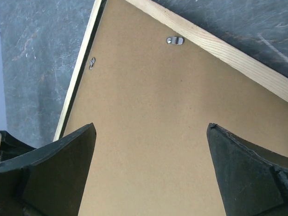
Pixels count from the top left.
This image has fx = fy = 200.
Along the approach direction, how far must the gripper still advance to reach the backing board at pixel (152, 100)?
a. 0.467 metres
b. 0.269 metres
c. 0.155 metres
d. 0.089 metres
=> d
